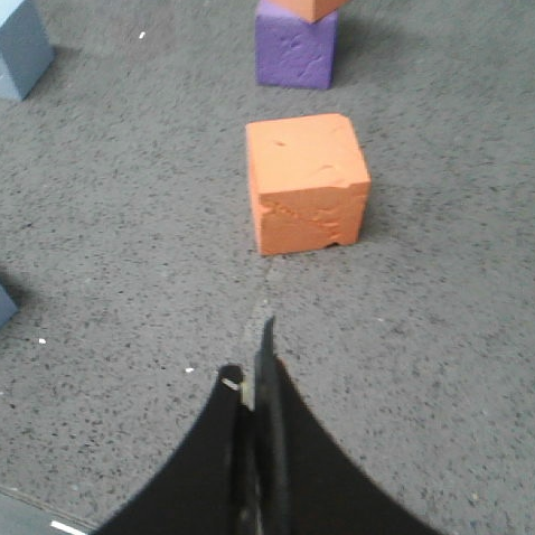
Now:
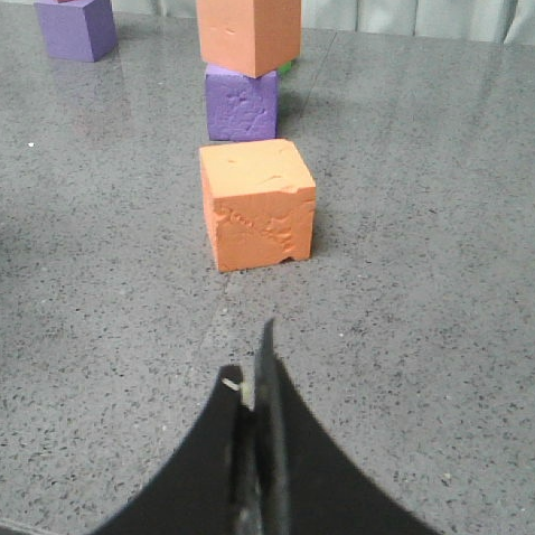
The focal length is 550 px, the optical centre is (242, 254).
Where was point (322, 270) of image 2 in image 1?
[368, 258]
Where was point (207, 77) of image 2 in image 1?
[258, 18]
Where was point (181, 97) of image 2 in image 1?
[227, 26]
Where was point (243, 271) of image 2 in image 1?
[286, 255]
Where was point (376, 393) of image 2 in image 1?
[412, 403]
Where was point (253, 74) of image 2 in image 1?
[310, 17]
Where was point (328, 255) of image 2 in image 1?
[375, 240]
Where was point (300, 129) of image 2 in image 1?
[357, 72]
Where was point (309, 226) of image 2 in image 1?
[358, 216]
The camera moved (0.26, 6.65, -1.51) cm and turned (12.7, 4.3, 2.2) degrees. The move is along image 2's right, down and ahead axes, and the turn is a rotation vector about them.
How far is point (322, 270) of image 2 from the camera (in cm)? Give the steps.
Match in image 1: (368, 258)
Lens distortion: small
With the camera's turn undone = (368, 258) rotated by (-12.7, -4.3, -2.2) degrees = (330, 377)
Parallax in y = 377 - 270 = 107 px
Pixels from centre = 377 - 254 = 123 px
Depth = (focal length × move down - pixels from centre × move ahead) / parallax = (550 × 6.65 - 123 × (-1.51)) / 107 = (3657.5 - (-185.73)) / 107 = 3843.23 / 107 = 35.9 cm
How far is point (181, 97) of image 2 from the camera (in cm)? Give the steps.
Match in image 1: (227, 26)
Lens distortion: small
With the camera's turn undone = (227, 26) rotated by (-12.7, -4.3, -2.2) degrees = (182, 160)
Parallax in y = 160 - 97 = 63 px
Pixels from centre = 160 - 254 = -94 px
Depth = (focal length × move down - pixels from centre × move ahead) / parallax = (550 × 6.65 - (-94) × (-1.51)) / 63 = (3657.5 - 141.94) / 63 = 3515.56 / 63 = 55.8 cm
